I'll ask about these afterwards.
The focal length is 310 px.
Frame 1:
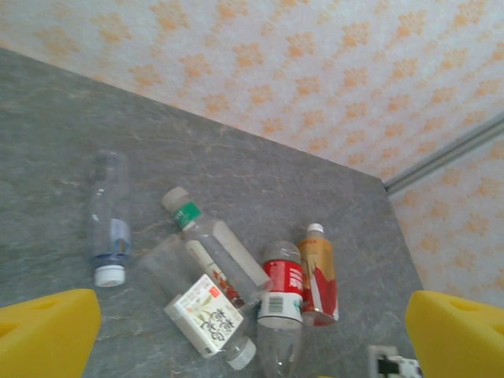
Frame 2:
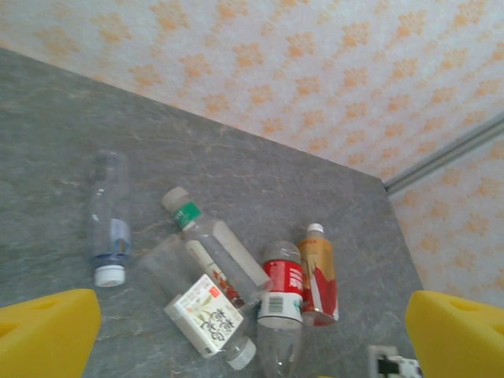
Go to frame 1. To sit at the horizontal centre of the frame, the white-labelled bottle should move right.
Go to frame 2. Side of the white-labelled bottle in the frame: left.
